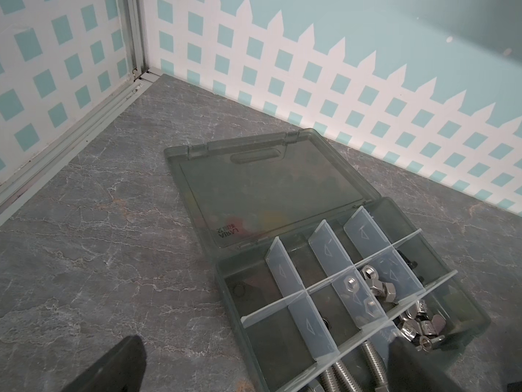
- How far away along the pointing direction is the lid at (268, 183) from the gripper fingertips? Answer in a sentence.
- Along the tool axis, the lid at (268, 183) sits beyond the tool tip by 32.3 cm.
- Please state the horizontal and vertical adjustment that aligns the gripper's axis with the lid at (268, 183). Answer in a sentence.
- The in-plane displacement from the gripper axis to the lid at (268, 183) amounts to 1.4 cm to the right and 5.5 cm down.
